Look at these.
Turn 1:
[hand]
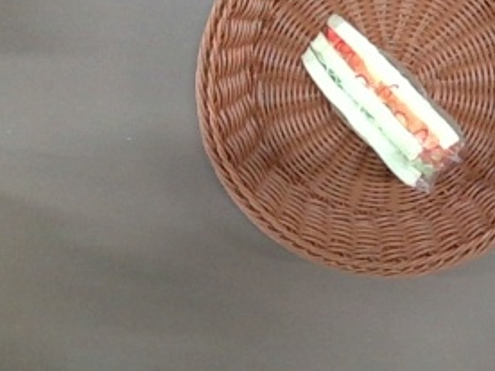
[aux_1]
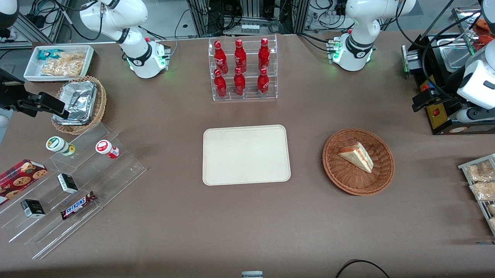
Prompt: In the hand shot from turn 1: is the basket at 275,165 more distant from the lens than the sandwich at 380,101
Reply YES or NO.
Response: YES

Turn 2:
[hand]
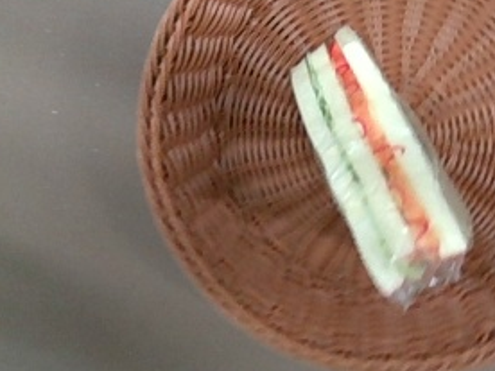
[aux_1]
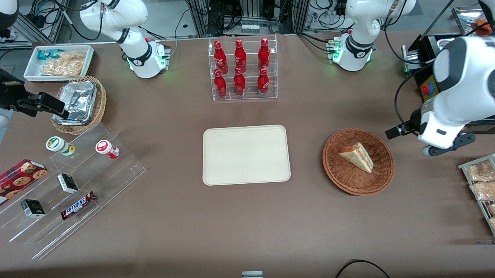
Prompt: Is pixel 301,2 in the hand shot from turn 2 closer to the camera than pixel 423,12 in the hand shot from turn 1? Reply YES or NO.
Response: YES

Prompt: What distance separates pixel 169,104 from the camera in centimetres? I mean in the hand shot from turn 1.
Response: 59.5

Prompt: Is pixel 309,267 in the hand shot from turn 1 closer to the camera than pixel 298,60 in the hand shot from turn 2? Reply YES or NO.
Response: NO

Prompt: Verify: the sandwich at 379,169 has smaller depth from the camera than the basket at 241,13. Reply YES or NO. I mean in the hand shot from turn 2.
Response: YES

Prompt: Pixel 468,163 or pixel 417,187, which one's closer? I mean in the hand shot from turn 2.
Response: pixel 417,187

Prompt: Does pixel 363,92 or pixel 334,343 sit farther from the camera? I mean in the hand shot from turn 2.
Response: pixel 334,343

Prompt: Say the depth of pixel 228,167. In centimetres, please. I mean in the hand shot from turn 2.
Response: 45.7

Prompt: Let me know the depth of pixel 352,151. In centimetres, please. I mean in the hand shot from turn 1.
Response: 57.6

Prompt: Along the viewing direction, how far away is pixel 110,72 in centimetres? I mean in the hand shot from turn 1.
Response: 59.5

